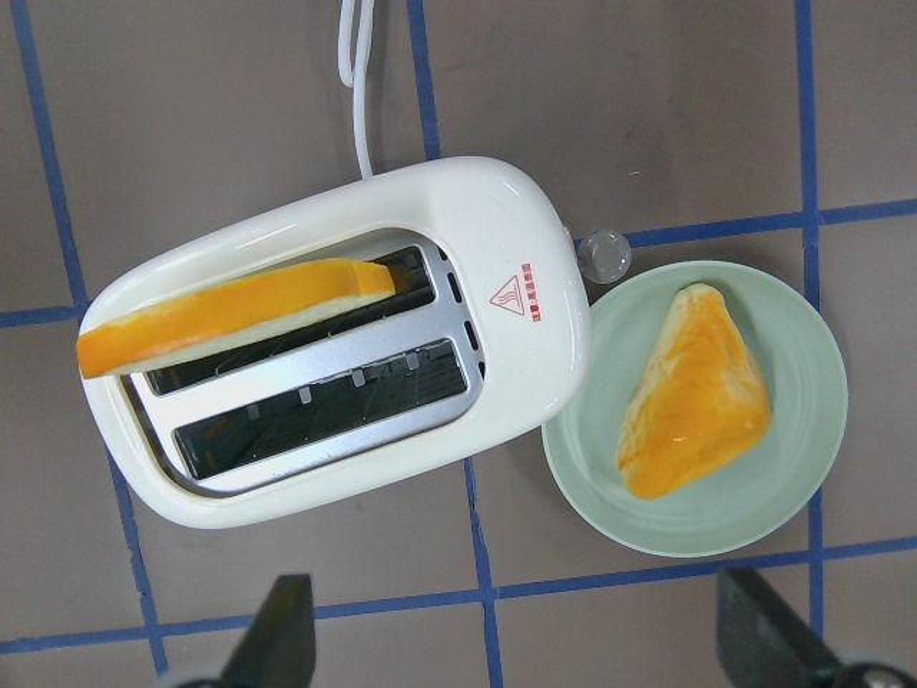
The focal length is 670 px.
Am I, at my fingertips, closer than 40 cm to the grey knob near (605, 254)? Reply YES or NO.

YES

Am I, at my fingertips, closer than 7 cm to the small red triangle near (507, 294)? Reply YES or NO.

NO

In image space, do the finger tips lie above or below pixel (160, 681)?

above

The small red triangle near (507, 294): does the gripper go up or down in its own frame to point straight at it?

up

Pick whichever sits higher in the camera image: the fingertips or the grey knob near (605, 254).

the grey knob near (605, 254)

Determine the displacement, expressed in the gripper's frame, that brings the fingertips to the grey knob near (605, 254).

right by 5.2 cm, then up by 8.2 cm, then forward by 15.0 cm

